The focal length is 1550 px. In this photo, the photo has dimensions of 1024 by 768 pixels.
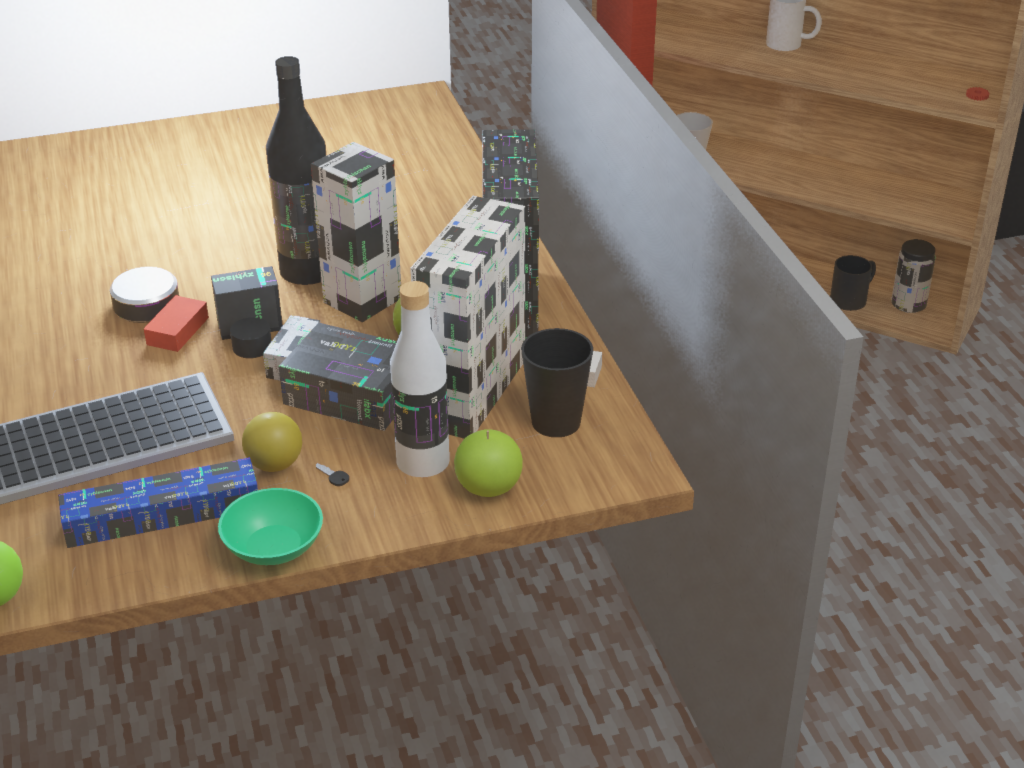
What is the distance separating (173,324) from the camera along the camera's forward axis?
6.308ft

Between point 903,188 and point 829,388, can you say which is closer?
point 829,388

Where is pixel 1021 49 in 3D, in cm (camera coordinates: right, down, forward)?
(90.7, -59.6, 275.2)

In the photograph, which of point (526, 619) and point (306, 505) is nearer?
point (306, 505)

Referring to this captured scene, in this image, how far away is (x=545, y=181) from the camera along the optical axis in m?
2.624

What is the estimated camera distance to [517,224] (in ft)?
5.761

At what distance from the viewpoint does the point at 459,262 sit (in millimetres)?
1670

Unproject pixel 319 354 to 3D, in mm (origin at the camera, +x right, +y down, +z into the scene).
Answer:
(-226, -35, 1814)

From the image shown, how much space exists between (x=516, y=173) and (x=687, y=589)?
75.2 centimetres

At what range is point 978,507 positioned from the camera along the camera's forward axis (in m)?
2.754

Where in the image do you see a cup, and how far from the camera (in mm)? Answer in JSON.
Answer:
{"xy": [556, 387], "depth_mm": 1724}

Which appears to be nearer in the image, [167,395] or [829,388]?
[829,388]

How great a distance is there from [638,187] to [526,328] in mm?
372

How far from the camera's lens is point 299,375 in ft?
5.879

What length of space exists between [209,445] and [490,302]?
1.184 ft

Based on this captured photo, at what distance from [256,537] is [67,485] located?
0.780ft

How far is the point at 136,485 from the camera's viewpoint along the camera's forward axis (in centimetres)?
165.7

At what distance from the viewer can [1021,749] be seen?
7.602 ft
